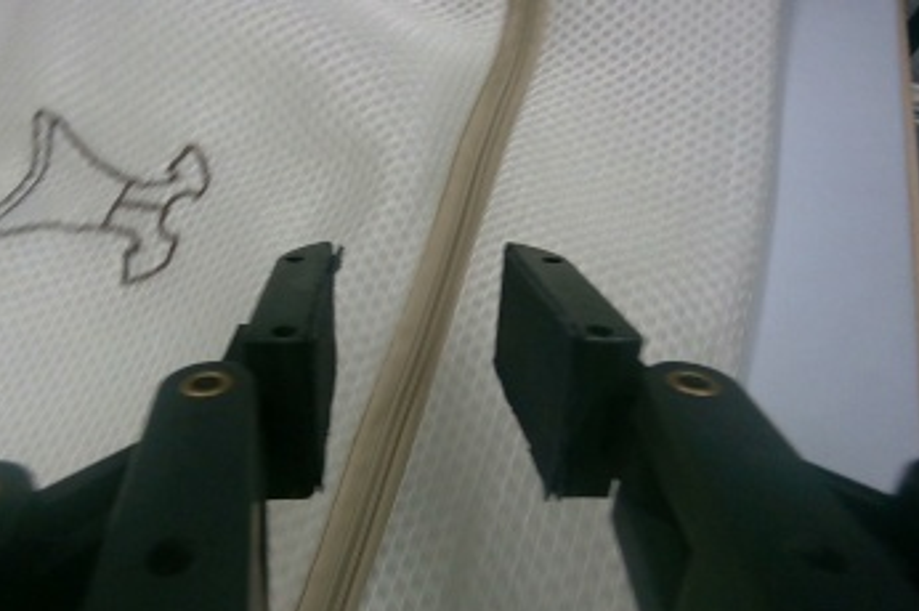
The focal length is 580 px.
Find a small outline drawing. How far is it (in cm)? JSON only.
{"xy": [134, 219], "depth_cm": 18.0}
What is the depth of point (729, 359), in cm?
13.8
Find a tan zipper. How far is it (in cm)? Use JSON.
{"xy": [373, 471], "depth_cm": 13.7}
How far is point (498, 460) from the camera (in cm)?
13.3
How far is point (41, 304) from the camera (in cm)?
17.3
